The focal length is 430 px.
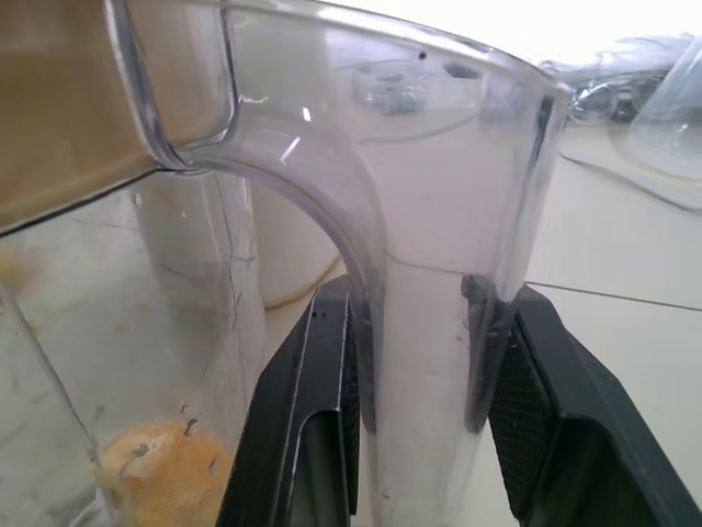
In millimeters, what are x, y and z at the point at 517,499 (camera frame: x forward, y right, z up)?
(69, 28, -38)

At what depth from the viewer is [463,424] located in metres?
0.082

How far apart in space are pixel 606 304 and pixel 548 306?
209 millimetres

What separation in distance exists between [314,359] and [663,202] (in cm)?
37.5

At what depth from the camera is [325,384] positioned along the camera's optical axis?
0.064 meters

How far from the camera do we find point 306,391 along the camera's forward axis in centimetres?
6.3

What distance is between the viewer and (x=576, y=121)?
0.456 metres

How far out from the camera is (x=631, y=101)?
0.408 meters

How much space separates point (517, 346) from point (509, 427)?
1.4 cm

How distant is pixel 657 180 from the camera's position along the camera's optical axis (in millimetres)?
357

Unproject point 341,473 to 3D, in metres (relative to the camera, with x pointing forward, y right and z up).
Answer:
(0.066, -0.001, -0.032)

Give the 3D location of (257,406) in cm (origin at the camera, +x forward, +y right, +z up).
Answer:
(6.1, -1.3, -2.0)

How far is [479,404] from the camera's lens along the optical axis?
0.079 m

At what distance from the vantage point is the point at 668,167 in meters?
0.373

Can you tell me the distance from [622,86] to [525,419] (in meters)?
0.451

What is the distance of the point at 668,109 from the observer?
399mm

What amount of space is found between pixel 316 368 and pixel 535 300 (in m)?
0.040
